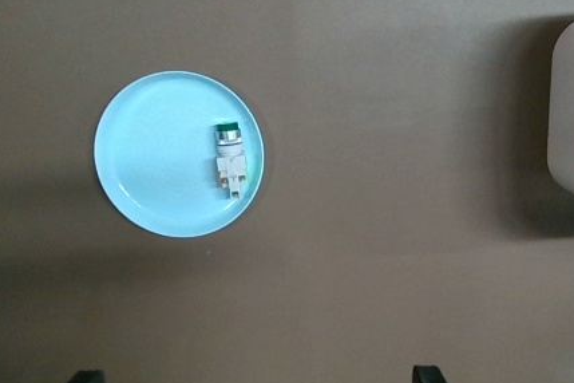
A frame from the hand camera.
The width across the light blue plate works out to 0.186 m.
The light blue plate lies at roughly 0.577 m from the camera.
